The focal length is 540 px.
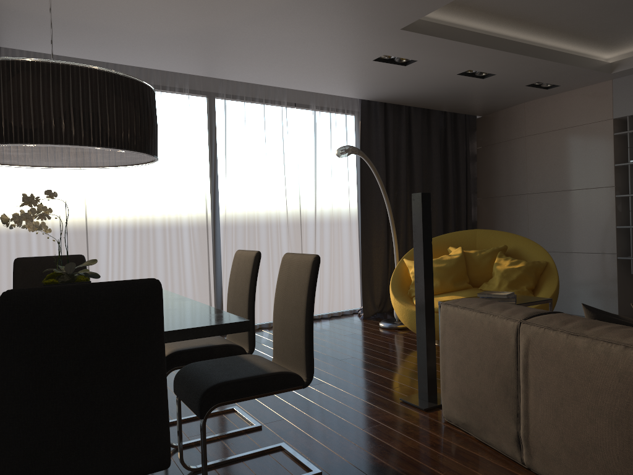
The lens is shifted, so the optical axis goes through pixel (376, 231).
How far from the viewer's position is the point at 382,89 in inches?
225

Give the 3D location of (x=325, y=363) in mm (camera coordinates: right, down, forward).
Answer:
(-405, 1041, 4315)

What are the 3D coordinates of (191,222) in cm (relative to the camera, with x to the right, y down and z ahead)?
(-184, -10, 542)

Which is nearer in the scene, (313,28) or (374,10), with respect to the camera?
(374,10)

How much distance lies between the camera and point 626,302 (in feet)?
18.8

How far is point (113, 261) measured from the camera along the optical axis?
4.96m

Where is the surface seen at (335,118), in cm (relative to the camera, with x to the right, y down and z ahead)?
(-49, -136, 649)

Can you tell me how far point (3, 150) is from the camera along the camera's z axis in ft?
6.84

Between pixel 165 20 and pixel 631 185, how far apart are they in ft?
14.8

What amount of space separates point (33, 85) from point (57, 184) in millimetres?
3083

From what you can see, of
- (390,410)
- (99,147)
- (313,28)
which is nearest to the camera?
(99,147)

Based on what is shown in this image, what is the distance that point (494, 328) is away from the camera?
98.1 inches

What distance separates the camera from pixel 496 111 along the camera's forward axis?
7075 mm

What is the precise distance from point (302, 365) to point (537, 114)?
16.4 ft

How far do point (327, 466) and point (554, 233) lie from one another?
4560 millimetres

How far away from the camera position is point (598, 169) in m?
5.78

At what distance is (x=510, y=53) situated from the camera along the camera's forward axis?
15.2 ft

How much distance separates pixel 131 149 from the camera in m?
2.18

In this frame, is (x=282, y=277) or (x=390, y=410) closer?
(x=282, y=277)

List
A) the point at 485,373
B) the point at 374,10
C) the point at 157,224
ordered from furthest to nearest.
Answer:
1. the point at 157,224
2. the point at 374,10
3. the point at 485,373

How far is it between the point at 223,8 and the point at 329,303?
3.71 meters

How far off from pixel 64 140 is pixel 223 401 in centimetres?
114
